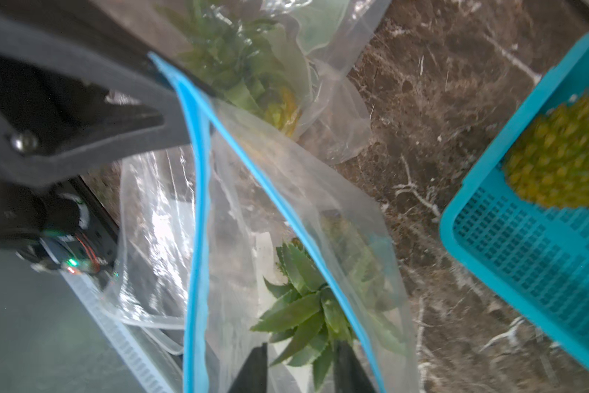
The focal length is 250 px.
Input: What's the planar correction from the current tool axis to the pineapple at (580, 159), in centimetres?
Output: right: 27.0 centimetres / up: 2.8 centimetres
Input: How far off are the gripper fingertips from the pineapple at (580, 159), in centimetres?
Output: 32.5 centimetres
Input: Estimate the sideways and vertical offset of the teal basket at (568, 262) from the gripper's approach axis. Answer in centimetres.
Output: right: 36.6 centimetres / down: 11.5 centimetres
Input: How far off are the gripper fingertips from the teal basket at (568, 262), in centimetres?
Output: 44.1 centimetres
